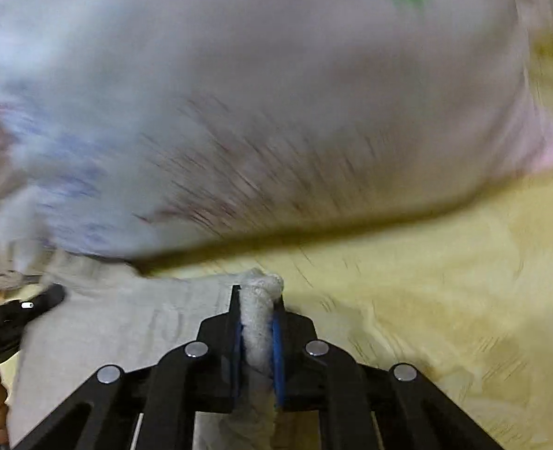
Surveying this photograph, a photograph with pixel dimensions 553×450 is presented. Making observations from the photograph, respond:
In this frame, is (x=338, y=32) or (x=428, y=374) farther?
(x=428, y=374)

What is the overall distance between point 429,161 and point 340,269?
0.080 metres

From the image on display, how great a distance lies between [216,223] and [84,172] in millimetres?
93

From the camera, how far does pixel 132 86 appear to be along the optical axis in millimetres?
107

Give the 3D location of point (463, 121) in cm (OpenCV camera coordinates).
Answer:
(9.2, -5.0, 11.1)

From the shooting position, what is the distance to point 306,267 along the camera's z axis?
176 mm

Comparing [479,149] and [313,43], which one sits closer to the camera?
[313,43]

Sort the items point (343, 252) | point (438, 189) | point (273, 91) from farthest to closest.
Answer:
point (343, 252), point (438, 189), point (273, 91)

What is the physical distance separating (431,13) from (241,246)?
183 millimetres

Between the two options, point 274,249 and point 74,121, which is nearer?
point 74,121

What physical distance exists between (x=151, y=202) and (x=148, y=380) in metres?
0.112

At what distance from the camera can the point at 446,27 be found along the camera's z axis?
8.1cm

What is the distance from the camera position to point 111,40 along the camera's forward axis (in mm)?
93

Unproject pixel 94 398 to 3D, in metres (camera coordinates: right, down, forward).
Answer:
(-0.049, 0.048, 0.056)

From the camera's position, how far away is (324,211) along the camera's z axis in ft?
0.526

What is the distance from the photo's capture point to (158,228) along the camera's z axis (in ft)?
0.578

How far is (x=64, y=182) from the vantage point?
0.160 m

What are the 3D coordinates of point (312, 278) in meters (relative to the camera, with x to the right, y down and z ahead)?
(0.022, 0.032, 0.171)

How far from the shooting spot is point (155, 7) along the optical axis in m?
0.083

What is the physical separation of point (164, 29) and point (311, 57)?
0.199 ft

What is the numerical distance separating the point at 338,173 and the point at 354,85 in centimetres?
4.5

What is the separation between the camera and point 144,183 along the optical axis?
0.148 meters

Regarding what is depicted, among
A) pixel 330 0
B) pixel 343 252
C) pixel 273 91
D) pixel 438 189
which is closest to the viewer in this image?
pixel 330 0
